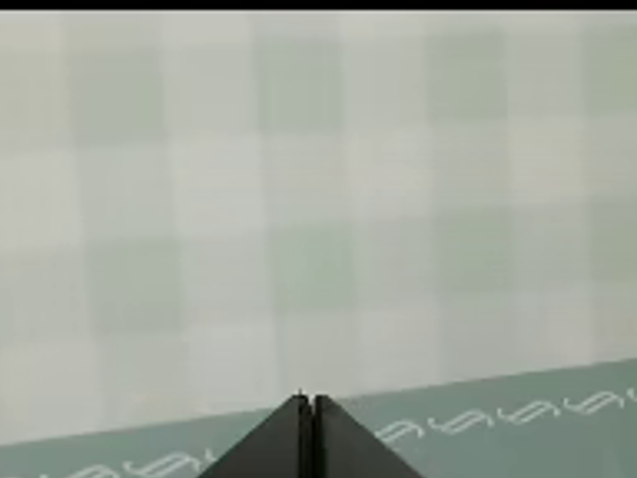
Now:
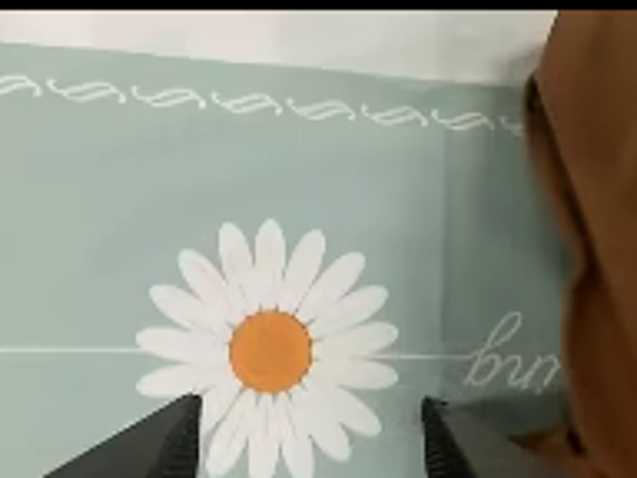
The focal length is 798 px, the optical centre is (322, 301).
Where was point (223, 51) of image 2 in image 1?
[66, 417]
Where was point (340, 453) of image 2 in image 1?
out of view
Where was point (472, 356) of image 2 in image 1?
out of view
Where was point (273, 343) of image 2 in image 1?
out of view
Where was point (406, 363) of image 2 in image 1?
out of view
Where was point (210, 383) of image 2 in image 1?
out of view
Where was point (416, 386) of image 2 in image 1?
out of view
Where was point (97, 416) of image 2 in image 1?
out of view
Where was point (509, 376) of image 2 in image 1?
out of view
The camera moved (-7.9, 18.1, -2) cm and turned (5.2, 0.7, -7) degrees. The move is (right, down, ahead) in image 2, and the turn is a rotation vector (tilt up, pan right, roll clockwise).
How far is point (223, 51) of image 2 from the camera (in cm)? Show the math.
Match in image 1: (66, 417)
Lens distortion: small
Corrected for the turn = (66, 417) rotated by (-5.2, -0.7, 7) degrees = (34, 459)
Parallax in y = 459 − 51 = 408 px
Pixels from centre = 459 − 301 = 158 px
Depth = (focal length × move down − pixels from centre × move ahead) ÷ parallax = (798 × 18.1 − 158 × (-2)) ÷ 408 = (14443.8 − (-316)) ÷ 408 = 14759.8 ÷ 408 = 36.2 cm
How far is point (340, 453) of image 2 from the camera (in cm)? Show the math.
Match in image 1: out of view, so can't triangulate
Estimated depth ≈ 37.1 cm
